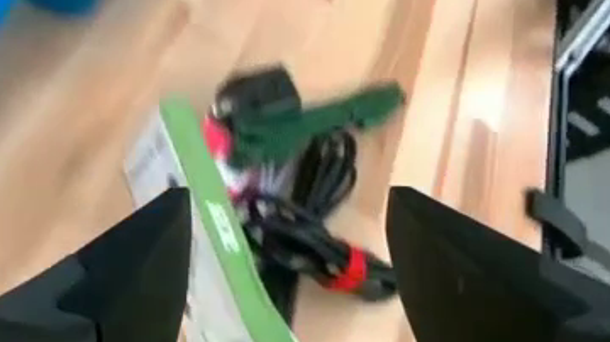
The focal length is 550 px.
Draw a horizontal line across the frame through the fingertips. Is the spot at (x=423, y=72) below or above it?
above

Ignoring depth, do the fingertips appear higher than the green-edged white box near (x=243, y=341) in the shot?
yes

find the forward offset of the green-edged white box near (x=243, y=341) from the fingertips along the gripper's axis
7.7 centimetres

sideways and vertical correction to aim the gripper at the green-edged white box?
1.1 centimetres left; 10.2 centimetres down

